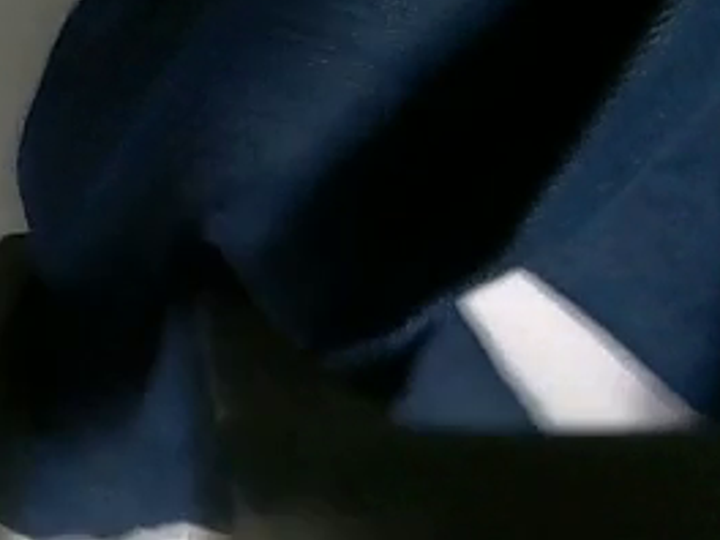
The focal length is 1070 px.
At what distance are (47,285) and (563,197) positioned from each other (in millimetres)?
84

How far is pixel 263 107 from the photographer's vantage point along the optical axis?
127 millimetres

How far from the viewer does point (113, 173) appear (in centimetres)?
13.3

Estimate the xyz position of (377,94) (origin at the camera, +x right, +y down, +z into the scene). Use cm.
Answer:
(0.2, -2.2, 13.4)

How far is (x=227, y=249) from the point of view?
0.14m

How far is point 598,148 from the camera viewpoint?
0.554 feet

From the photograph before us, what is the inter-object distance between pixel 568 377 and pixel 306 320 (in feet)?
0.50

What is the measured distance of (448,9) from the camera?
0.13 meters

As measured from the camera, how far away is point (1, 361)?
4.47 inches

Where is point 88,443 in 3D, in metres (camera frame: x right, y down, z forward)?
(-0.037, 0.023, 0.144)

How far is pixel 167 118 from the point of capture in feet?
0.42

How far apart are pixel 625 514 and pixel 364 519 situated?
1.1 cm

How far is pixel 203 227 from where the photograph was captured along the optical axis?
132mm

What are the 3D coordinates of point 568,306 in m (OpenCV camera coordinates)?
(0.048, 0.008, 0.273)

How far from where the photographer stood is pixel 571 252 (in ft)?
0.81
